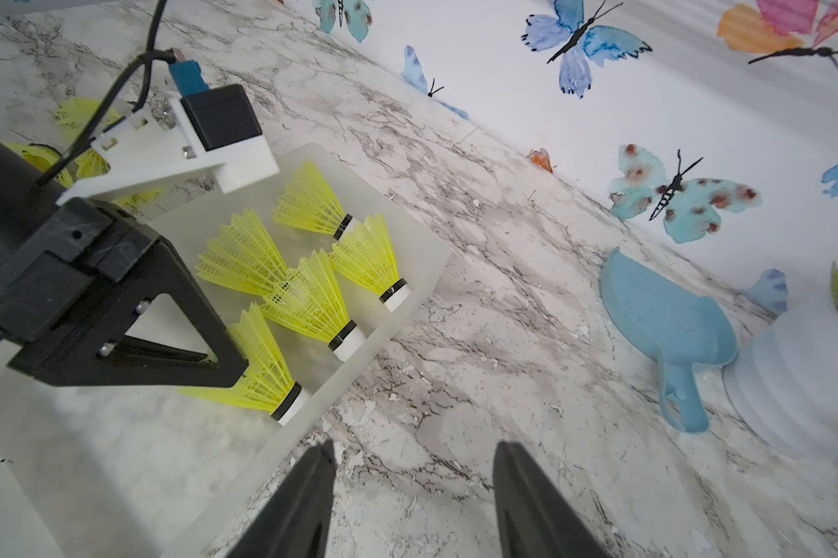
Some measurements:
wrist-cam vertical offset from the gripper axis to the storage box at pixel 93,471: 10.3 centimetres down
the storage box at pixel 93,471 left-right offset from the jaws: 18.4 centimetres left
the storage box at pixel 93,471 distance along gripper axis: 6.9 centimetres
